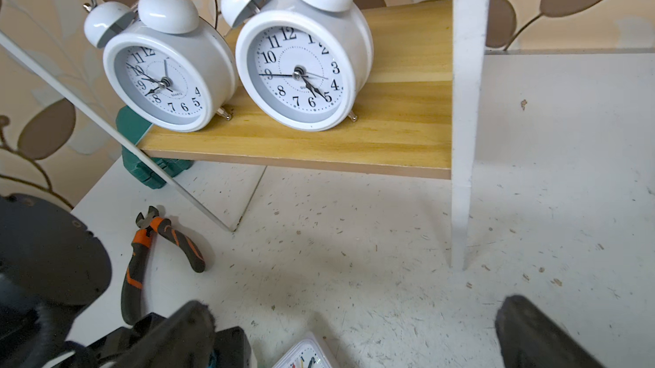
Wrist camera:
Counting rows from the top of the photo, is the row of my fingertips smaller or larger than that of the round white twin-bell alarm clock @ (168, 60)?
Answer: larger
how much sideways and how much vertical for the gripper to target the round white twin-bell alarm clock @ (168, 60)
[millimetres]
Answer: 134 millimeters to the left and 47 millimeters up
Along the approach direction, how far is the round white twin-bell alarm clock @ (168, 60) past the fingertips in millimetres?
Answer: 155 millimeters
